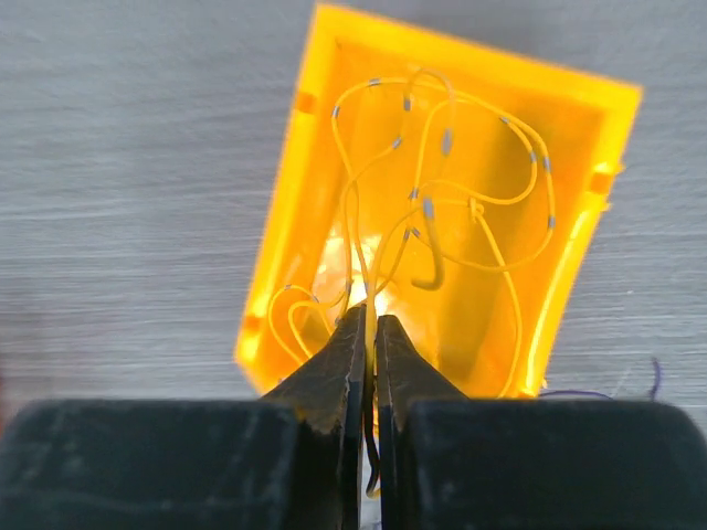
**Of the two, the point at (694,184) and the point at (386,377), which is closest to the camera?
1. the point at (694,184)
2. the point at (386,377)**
2

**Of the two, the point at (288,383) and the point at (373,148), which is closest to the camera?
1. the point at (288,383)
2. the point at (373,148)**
1

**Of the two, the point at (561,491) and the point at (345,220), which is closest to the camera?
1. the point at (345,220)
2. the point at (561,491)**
2

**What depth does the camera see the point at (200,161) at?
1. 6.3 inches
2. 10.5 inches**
2

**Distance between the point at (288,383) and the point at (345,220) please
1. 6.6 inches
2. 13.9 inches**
1

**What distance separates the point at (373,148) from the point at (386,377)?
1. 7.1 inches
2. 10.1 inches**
1

